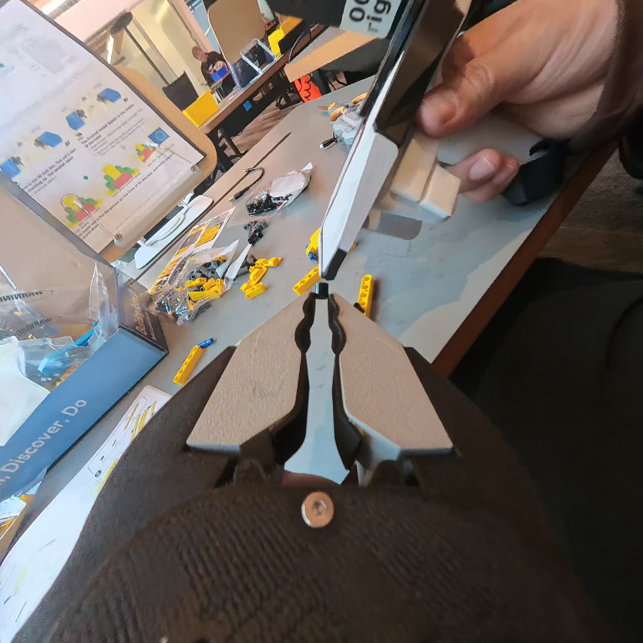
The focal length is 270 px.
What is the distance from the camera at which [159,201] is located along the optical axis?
1.648ft

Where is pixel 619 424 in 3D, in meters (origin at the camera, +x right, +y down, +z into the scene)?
(0.170, 0.059, 0.154)

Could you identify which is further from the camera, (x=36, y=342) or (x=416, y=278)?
(x=36, y=342)

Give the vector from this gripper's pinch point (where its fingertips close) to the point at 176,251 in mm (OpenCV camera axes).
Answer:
(-287, -124, 381)

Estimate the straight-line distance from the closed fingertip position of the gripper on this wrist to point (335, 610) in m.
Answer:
0.127

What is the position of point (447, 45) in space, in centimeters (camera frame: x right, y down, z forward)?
(5.0, -11.0, 10.8)

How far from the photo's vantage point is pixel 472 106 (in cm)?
12.3

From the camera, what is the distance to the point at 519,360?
7.65 inches

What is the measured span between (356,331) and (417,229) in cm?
10.5

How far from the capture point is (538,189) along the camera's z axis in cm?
16.5

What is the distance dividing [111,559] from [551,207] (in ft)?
0.822

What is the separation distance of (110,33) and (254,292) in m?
6.984

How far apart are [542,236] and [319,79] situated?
264.8 centimetres

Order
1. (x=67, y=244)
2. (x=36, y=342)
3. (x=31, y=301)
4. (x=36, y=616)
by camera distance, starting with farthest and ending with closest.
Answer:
(x=67, y=244)
(x=31, y=301)
(x=36, y=342)
(x=36, y=616)

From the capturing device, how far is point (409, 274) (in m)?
0.199

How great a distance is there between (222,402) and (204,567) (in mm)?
37

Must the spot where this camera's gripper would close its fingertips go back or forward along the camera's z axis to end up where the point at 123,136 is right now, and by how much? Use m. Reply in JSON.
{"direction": "forward", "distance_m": 0.346}

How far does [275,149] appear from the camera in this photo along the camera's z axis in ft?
2.022

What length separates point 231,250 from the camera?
322 mm

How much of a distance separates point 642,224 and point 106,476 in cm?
130.9

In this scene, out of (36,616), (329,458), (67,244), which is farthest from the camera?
(67,244)

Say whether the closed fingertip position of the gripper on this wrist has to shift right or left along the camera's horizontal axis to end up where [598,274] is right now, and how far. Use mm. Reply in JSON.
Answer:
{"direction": "right", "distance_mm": 211}

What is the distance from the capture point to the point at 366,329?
0.104 m

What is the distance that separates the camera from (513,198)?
17.4 centimetres

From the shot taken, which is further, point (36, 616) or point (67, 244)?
point (67, 244)

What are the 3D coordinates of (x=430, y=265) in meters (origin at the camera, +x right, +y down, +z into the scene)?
(0.079, -0.041, 0.194)

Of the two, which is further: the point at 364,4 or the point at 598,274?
the point at 598,274
